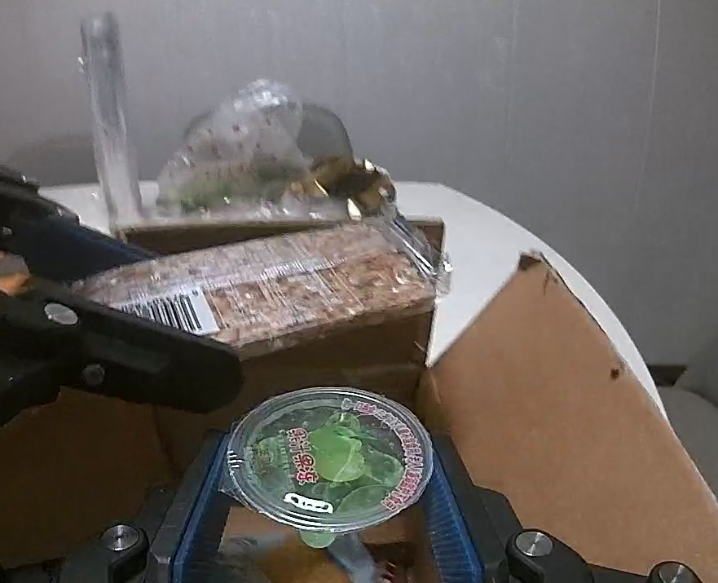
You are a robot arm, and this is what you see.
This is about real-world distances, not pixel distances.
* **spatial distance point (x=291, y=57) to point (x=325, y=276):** 110.2 centimetres
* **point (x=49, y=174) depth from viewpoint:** 95.5 centimetres
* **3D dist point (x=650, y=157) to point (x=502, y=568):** 142.1 centimetres
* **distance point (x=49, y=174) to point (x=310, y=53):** 66.6 centimetres
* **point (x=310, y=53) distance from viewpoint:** 108.9 centimetres
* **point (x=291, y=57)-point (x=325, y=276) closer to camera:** Point (x=325, y=276)
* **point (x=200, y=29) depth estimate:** 105.0 centimetres
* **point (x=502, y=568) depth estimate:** 7.4 centimetres
